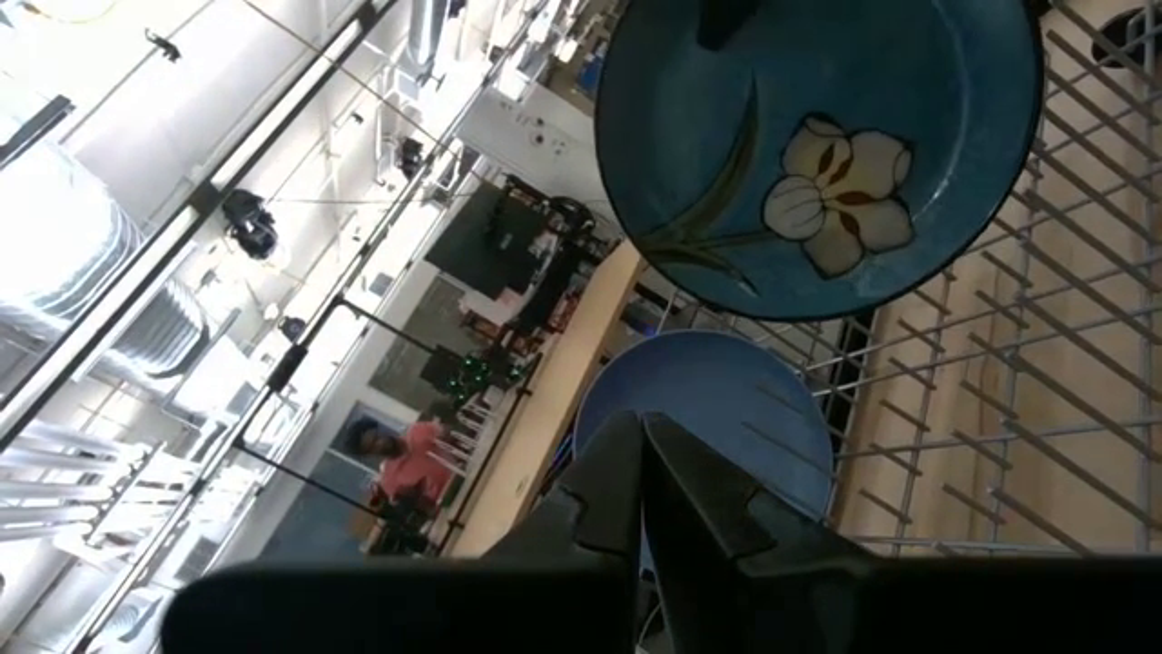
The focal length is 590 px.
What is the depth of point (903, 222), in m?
0.291
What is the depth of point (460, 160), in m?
4.721
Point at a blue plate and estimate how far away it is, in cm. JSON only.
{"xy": [812, 146], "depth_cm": 29.8}
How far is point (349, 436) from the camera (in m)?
3.503
